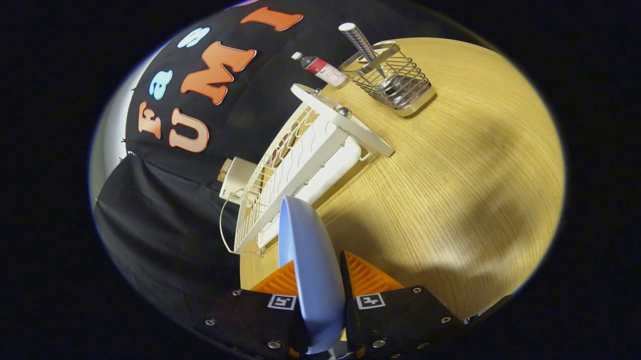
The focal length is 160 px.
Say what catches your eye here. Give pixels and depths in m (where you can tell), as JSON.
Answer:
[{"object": "spoon", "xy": [363, 47]}, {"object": "small bottle", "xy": [323, 69], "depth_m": 0.325}, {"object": "pale blue plate", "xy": [310, 265]}, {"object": "white box", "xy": [235, 180], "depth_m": 0.555}, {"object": "wooden table", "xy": [450, 190], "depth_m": 0.121}, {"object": "white wire dish rack", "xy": [300, 165]}]

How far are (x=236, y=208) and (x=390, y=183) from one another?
107.3 cm

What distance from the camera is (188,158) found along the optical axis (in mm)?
761

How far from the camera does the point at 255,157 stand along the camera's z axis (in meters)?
0.88

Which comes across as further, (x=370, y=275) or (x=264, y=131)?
(x=264, y=131)

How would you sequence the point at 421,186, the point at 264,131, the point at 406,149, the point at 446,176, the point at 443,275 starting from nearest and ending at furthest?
the point at 443,275 < the point at 446,176 < the point at 421,186 < the point at 406,149 < the point at 264,131

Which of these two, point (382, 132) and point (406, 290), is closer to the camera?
point (406, 290)

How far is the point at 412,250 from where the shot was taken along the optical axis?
0.13 m

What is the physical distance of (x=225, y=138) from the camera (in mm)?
737

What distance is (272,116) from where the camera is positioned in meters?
0.70

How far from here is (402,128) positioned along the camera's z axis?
19.8 centimetres

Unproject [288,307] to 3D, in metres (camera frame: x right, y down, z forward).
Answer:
(-0.018, 0.067, 0.056)

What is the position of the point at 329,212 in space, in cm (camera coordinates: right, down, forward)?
(0.7, 4.8, 25.9)

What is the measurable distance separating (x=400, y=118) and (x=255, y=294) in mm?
274

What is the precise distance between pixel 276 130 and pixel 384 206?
754mm

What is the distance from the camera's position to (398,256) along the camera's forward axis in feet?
0.46

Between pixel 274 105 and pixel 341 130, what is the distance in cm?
67.1

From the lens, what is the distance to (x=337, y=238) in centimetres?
22.2
